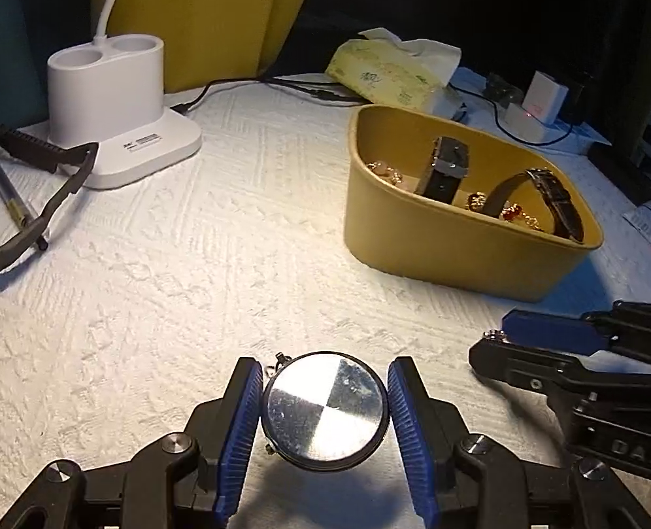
How far does the spot at (282, 236) lie from the point of view of this shot?
A) 47.8 cm B) 10.7 cm C) 22.6 cm
C)
How do the spot at (265, 238) and the spot at (199, 69) compare, which is closer to the camera?
A) the spot at (199, 69) B) the spot at (265, 238)
B)
What distance is the spot at (584, 140) from the camera at?
A) 70.6 cm B) 45.1 cm
B)
What's the z-distance of the spot at (503, 143) from the camera?
A) 57.5 cm B) 12.4 cm C) 26.7 cm D) 5.7 cm
C)
Kindly provide the distance between the spot at (282, 236) and the spot at (589, 347).
A) 17.7 cm B) 9.3 cm
A)
the depth at the spot at (589, 347)?
A) 29.6 cm B) 9.4 cm C) 16.7 cm
C)
Let me know the depth of the spot at (639, 248).
A) 63.6 cm B) 32.1 cm C) 126.0 cm
B)
